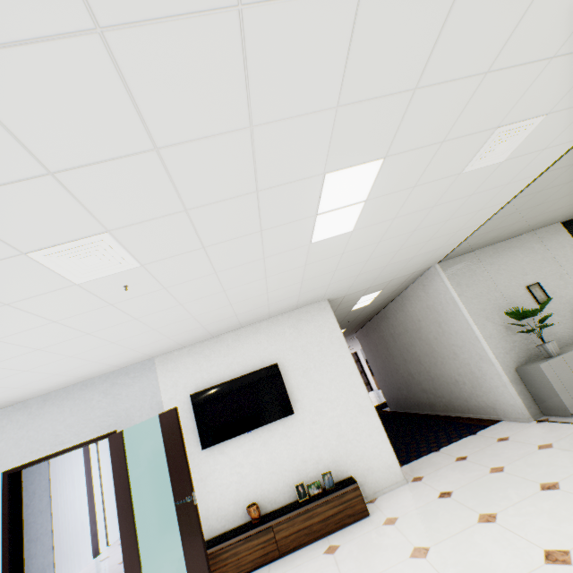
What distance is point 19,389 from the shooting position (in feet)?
12.8

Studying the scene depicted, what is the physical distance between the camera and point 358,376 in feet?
15.4

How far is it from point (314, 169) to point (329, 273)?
7.10 feet

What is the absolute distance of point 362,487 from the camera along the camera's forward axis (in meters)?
4.12

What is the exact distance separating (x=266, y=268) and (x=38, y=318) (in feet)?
6.84

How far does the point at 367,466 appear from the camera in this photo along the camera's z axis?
4.23m

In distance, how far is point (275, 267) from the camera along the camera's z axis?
321cm

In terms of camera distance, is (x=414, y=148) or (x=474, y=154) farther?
(x=474, y=154)

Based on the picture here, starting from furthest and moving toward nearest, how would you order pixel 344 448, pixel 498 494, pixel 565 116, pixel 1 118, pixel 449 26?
pixel 344 448 → pixel 498 494 → pixel 565 116 → pixel 449 26 → pixel 1 118

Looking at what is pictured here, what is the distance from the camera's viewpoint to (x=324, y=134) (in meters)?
1.74

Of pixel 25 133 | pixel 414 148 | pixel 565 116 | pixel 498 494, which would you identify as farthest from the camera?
pixel 498 494

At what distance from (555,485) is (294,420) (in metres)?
3.01

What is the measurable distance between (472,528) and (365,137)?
3592mm

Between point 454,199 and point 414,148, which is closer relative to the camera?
point 414,148

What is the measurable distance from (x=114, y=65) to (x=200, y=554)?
14.5ft

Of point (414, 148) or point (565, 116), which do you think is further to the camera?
point (565, 116)

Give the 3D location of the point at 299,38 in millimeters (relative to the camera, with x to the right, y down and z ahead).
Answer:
(55, -1058, 1220)

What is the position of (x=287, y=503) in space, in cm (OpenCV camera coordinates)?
(2, 305, 403)

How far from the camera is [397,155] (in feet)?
7.12

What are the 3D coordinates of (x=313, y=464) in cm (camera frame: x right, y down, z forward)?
(40, 262, 422)

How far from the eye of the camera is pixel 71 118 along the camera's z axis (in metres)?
1.19

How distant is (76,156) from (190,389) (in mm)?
3954

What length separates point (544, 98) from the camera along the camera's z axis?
85.1 inches
